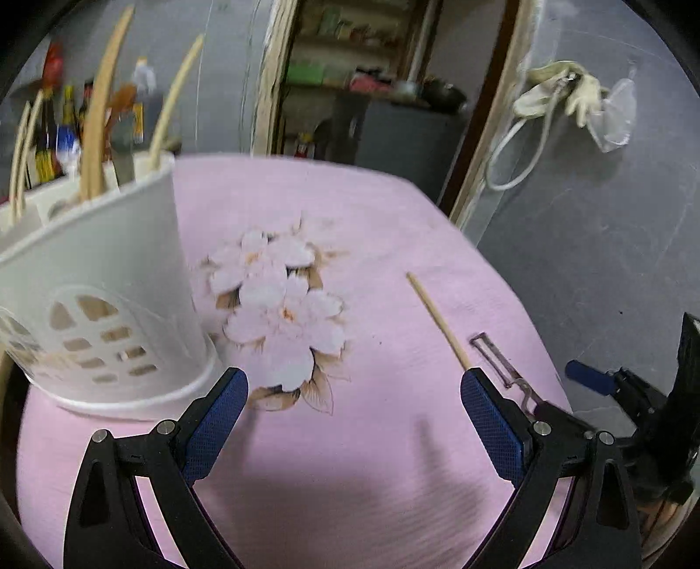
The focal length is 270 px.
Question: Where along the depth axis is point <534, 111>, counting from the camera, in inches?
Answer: 19.4in

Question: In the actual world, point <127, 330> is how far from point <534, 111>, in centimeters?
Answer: 91.3cm

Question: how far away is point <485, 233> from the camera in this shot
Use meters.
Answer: 0.935m

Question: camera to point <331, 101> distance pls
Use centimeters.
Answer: 153.1cm

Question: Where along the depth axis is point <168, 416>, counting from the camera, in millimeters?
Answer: 118mm

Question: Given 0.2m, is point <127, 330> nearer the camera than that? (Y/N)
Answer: Y

